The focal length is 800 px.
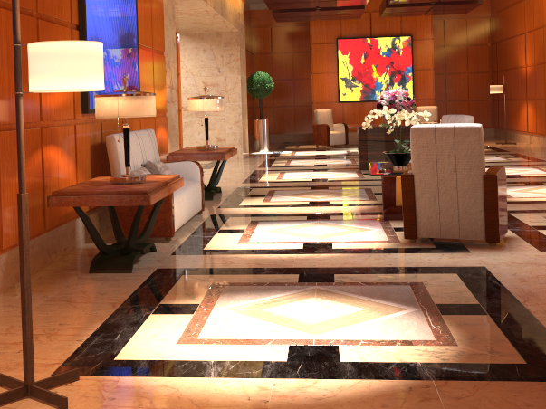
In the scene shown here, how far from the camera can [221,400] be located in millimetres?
3259

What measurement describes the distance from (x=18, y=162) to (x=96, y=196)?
224 cm

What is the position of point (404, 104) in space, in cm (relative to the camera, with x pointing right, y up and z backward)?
(217, 166, -1337)

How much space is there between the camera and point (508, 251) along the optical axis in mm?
6235

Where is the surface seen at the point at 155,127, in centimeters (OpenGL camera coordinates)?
(-144, 95, -975)

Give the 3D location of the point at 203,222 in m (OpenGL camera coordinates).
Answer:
(-0.70, -0.17, -8.08)

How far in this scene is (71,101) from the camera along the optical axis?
6.43 meters

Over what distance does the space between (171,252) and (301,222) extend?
71.8 inches

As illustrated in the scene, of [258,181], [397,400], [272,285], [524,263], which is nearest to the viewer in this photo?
[397,400]

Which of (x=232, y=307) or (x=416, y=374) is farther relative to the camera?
(x=232, y=307)

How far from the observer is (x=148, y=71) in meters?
9.33

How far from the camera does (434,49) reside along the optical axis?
23389 mm

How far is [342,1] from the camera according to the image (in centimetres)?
1674

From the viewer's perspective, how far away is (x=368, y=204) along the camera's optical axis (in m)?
9.10

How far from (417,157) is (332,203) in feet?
9.76

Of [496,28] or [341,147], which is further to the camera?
[496,28]

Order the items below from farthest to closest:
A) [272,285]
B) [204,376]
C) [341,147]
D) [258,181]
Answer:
[341,147], [258,181], [272,285], [204,376]

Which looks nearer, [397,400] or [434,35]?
[397,400]

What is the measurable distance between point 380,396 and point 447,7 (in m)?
16.7

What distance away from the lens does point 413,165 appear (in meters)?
6.45

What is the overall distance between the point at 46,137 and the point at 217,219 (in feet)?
8.90

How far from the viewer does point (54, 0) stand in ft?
19.7

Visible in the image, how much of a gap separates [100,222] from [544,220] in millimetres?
4135
